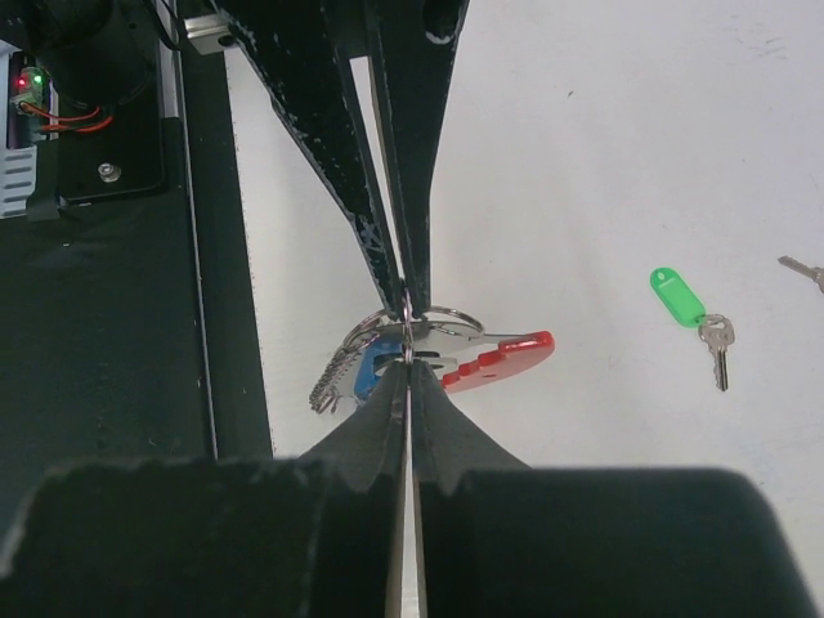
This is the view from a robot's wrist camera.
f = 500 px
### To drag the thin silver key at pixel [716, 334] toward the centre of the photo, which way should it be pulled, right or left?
left

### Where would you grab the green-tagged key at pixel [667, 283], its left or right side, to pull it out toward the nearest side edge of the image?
right

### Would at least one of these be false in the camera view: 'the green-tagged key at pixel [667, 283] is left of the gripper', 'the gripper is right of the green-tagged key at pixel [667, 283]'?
yes

